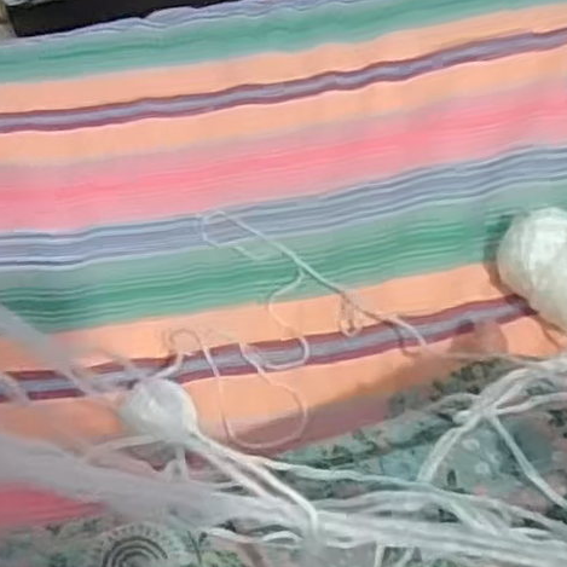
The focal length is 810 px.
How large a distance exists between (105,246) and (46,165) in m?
0.09

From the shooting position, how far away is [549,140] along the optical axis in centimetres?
71.8

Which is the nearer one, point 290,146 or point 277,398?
point 277,398

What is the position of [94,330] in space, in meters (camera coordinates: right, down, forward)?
(-0.148, 0.036, 0.627)

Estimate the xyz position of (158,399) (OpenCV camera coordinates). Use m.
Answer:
(-0.085, 0.078, 0.550)

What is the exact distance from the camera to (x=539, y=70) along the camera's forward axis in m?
0.73

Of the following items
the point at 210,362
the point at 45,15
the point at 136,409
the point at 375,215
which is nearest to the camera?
the point at 136,409

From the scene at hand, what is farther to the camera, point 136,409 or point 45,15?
point 45,15

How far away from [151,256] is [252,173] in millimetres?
123

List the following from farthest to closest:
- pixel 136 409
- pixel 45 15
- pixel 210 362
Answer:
pixel 45 15, pixel 210 362, pixel 136 409

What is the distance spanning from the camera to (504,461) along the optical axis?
1.389 ft

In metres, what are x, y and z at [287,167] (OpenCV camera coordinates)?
(0.002, -0.103, 0.702)

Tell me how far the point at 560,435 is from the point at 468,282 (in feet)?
0.75

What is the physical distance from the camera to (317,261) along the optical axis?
64.3 centimetres

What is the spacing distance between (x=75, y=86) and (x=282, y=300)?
285mm

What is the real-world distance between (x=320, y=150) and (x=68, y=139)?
217 millimetres

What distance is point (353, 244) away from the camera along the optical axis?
654 millimetres

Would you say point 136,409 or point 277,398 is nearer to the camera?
point 136,409

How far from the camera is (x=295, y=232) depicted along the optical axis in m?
0.66

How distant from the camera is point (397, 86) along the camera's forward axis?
714 millimetres

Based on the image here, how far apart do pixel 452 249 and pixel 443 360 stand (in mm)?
100

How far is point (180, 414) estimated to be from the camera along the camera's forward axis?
54.4 cm

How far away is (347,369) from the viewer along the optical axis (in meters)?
0.60
